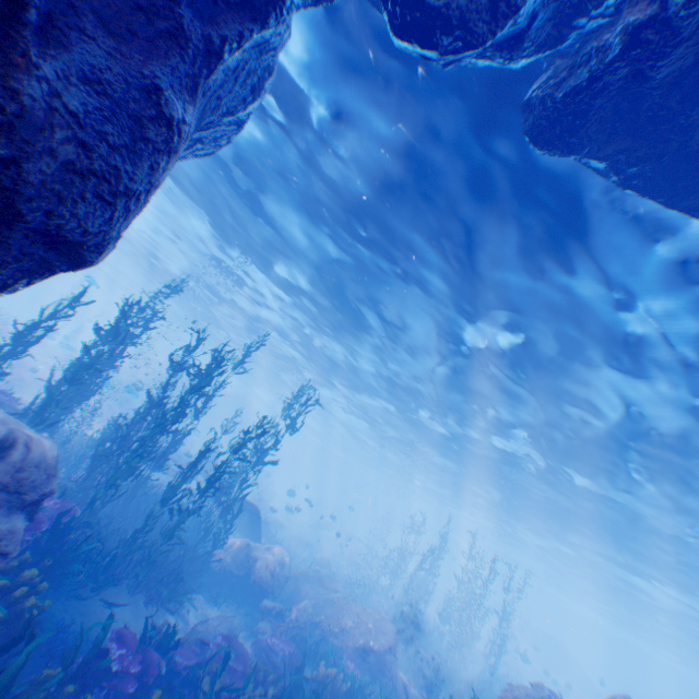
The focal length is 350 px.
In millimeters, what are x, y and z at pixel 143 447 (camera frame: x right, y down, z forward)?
(-5559, 2640, 9438)

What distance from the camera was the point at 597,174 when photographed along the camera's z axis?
6516 mm

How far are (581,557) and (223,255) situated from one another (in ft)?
128

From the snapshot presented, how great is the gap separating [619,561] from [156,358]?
1793 inches

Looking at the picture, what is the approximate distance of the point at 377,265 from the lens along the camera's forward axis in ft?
45.6

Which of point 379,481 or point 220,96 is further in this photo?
point 379,481

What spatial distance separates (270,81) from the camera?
5.80 metres

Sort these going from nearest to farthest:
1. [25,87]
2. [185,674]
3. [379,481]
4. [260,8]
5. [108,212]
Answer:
1. [25,87]
2. [108,212]
3. [260,8]
4. [185,674]
5. [379,481]

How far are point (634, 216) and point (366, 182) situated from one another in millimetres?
6951

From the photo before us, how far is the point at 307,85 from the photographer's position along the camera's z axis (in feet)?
30.7

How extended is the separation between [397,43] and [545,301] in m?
8.45

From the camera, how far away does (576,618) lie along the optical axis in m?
67.8

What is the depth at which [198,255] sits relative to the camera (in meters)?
23.2

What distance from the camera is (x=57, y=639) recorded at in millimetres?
6207

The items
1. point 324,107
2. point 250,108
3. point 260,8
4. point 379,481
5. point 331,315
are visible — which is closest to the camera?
point 260,8

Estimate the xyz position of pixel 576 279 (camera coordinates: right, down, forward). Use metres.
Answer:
(6.25, -1.94, 9.64)

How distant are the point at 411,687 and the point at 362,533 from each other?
50.9 meters

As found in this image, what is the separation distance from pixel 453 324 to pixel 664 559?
22.2m

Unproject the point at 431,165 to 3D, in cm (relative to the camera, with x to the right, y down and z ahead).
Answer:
(219, -488, 927)

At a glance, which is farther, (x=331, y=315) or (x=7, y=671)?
(x=331, y=315)

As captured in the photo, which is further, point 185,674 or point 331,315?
point 331,315

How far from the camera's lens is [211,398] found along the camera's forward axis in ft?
43.0

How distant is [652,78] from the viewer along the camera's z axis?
460 centimetres
